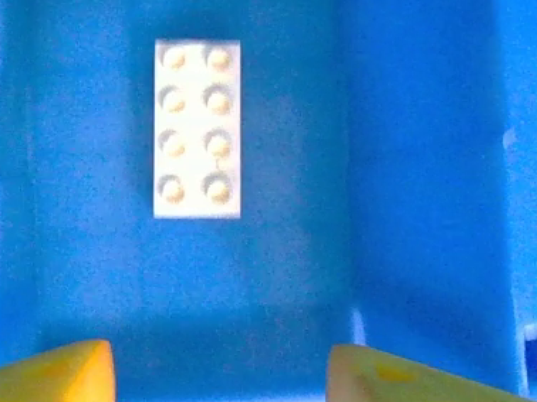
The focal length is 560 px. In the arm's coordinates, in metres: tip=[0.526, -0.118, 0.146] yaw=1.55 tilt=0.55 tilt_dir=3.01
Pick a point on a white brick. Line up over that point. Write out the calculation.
White brick: pixel (196, 128)
Where the gripper would land: (200, 278)
Gap right in the picture ≈ -0.002 m
Gap up in the picture ≈ 0.057 m
Picture right, in the arm's axes = (cos(yaw), sin(yaw)) = (cos(1.55), sin(1.55)) = (0.021, 1.000)
Picture up, in the arm's axes = (-sin(yaw), cos(yaw)) = (-1.000, 0.021)
Move = gap right * picture right + gap up * picture up = -0.002 * (0.021, 1.000) + 0.057 * (-1.000, 0.021) = (-0.057, -0.001) m
Target = tip + move = (0.526, -0.118) + (-0.057, -0.001) = (0.469, -0.119) m
Distance to move = sqrt((-0.057)^2 + (-0.001)^2) = 0.057 m
Already lined up (within 0.02 m)? 0.057 >= 0.02, so no
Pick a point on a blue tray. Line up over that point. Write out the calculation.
Blue tray: pixel (425, 114)
Where the gripper would land: (200, 278)
Gap right in the picture ≈ 0.061 m
Gap up in the picture ≈ 0.054 m
Picture right, in the arm's axes = (cos(yaw), sin(yaw)) = (cos(1.55), sin(1.55)) = (0.021, 1.000)
Picture up, in the arm's axes = (-sin(yaw), cos(yaw)) = (-1.000, 0.021)
Move = gap right * picture right + gap up * picture up = 0.061 * (0.021, 1.000) + 0.054 * (-1.000, 0.021) = (-0.053, 0.062) m
Target = tip + move = (0.526, -0.118) + (-0.053, 0.062) = (0.473, -0.056) m
Distance to move = sqrt((-0.053)^2 + 0.062^2) = 0.082 m
Already lined up (within 0.02 m)? 0.082 >= 0.02, so no
